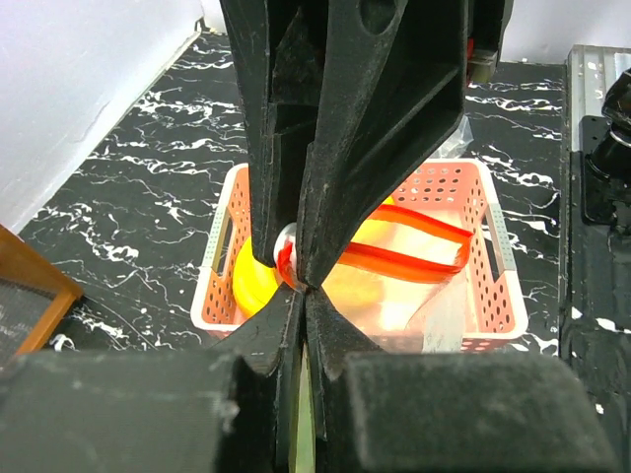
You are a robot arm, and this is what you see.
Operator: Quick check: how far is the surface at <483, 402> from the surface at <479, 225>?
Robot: ~43 centimetres
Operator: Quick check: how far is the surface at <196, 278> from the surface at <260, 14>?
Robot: ~41 centimetres
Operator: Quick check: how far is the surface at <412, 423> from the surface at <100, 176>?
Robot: ~67 centimetres
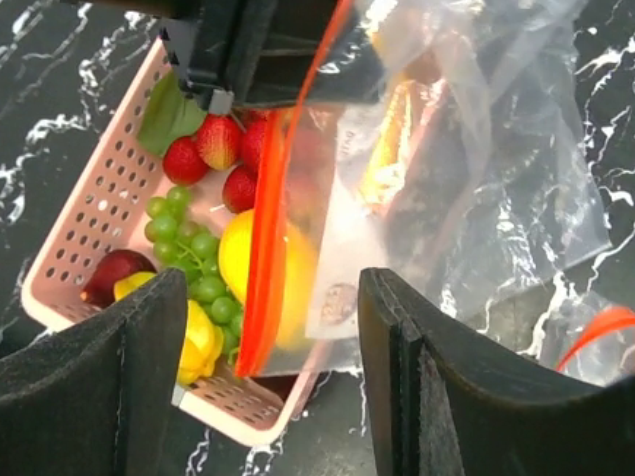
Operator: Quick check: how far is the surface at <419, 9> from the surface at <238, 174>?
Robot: ~22 centimetres
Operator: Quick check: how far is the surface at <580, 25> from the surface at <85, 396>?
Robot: ~47 centimetres
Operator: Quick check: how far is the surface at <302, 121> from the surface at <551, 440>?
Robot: ~20 centimetres
